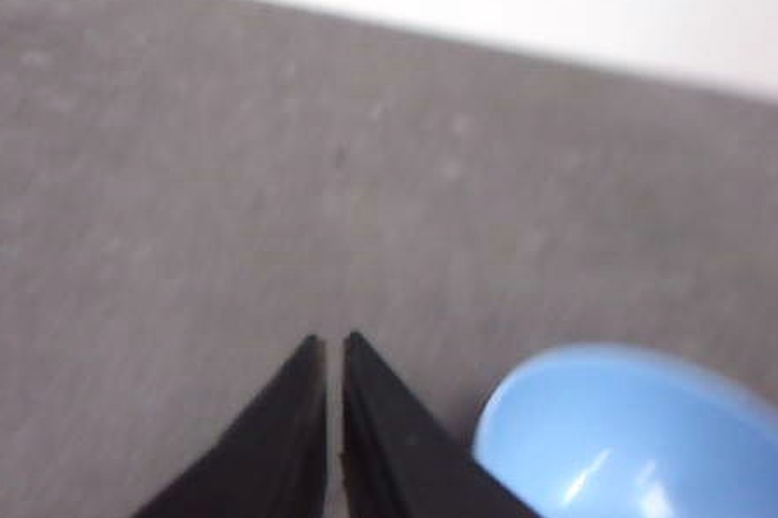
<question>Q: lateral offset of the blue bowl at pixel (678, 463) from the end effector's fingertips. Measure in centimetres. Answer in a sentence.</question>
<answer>The arm's lateral step to align the jaws with the blue bowl at pixel (678, 463) is 13.1 centimetres to the right.</answer>
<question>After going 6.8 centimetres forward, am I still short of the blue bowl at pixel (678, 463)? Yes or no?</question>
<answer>Yes.</answer>
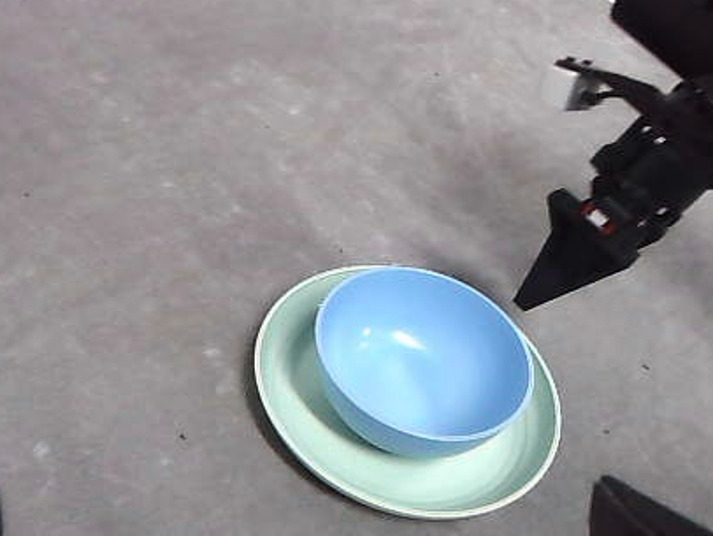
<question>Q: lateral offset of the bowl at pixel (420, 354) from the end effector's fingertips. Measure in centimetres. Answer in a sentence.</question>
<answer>The arm's lateral step to align the jaws with the bowl at pixel (420, 354) is 8.1 centimetres to the right.</answer>
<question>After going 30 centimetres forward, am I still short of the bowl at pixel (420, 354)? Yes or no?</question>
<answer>Yes.</answer>
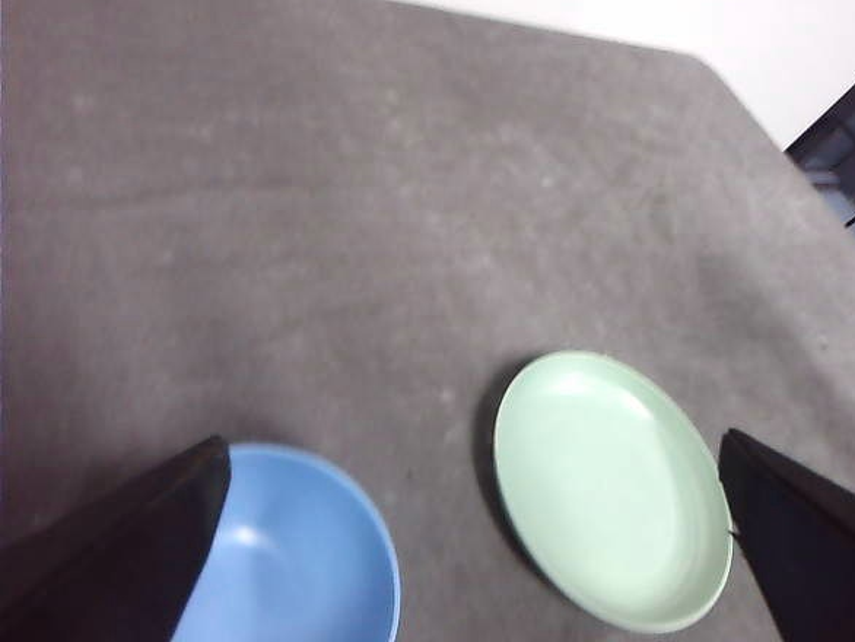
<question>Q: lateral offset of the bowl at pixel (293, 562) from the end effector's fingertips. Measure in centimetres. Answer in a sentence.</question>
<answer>The arm's lateral step to align the jaws with the bowl at pixel (293, 562) is 9.9 centimetres to the left.</answer>
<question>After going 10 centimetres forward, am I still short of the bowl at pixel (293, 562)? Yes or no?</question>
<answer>Yes.</answer>
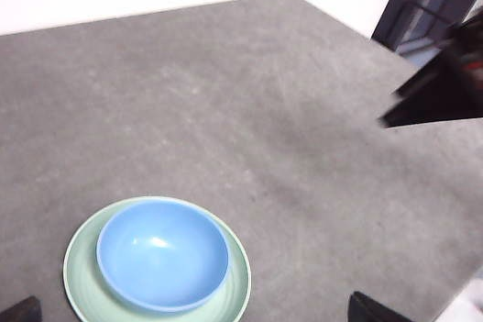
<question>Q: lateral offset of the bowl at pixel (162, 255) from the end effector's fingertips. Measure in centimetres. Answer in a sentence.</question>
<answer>The arm's lateral step to align the jaws with the bowl at pixel (162, 255) is 4.1 centimetres to the left.</answer>
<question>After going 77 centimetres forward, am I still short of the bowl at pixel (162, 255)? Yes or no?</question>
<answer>No.</answer>
